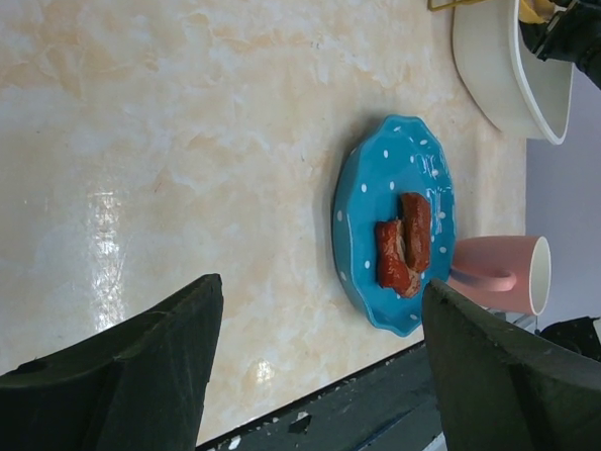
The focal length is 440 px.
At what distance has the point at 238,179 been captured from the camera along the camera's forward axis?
0.277 m

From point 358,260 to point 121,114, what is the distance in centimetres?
21.2

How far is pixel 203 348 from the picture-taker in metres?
0.126

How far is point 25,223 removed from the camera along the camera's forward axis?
19.1cm

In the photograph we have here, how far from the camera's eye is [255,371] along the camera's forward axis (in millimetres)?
290

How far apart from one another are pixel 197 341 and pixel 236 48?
20.9 cm

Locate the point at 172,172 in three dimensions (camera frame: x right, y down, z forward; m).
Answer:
(-0.070, -0.029, 0.242)

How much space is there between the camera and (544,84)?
64.3cm

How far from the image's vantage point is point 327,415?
34.6 cm

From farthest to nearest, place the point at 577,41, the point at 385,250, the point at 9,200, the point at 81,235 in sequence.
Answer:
the point at 577,41, the point at 385,250, the point at 81,235, the point at 9,200

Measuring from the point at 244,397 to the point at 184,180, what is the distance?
14.5 centimetres

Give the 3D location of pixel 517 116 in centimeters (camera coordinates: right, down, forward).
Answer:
(26.2, -13.1, 51.5)

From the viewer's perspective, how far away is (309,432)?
12.96 inches

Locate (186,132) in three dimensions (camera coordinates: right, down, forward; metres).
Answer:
(-0.064, -0.052, 0.248)

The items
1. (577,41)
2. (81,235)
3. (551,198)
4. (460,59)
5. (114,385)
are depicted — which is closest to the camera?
(114,385)

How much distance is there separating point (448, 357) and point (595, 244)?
78.8 cm

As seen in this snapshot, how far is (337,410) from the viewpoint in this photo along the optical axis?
0.355 metres

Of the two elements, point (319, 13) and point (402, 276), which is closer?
point (319, 13)

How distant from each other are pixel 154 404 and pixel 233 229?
0.188 metres

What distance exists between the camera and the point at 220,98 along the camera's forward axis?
0.265 metres

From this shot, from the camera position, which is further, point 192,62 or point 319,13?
point 319,13

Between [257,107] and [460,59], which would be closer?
[257,107]

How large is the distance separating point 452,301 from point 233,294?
0.182 meters
